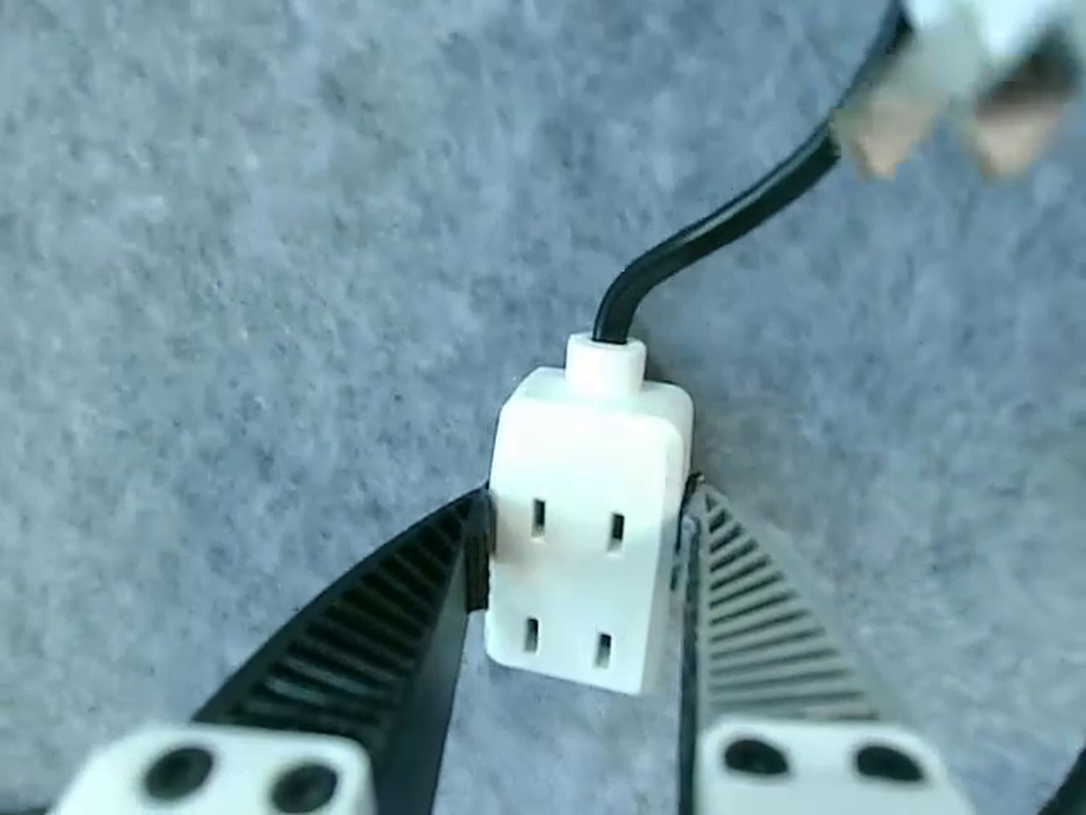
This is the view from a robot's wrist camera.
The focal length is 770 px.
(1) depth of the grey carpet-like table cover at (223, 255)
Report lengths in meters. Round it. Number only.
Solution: 0.14
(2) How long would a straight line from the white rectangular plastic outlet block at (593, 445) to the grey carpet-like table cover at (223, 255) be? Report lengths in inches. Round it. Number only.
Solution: 3
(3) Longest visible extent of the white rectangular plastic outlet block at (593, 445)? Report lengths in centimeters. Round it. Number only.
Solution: 6
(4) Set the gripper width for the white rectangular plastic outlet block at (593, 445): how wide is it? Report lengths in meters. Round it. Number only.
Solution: 0.03
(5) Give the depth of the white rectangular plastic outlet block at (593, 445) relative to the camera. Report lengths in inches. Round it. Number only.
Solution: 5
